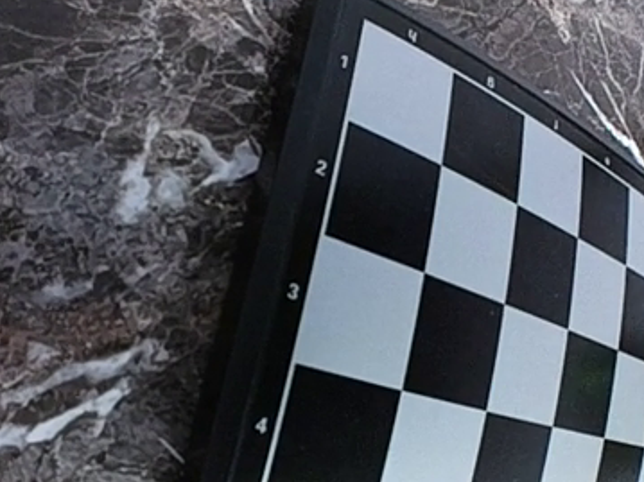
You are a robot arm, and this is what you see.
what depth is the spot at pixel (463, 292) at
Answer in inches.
6.7 inches
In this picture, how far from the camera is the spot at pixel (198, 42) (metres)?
0.158 metres
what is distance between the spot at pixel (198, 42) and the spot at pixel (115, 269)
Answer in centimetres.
6.5 centimetres
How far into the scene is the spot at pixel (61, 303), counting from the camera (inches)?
5.2 inches
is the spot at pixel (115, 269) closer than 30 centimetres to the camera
yep
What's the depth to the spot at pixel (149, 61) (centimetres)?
15.1 centimetres
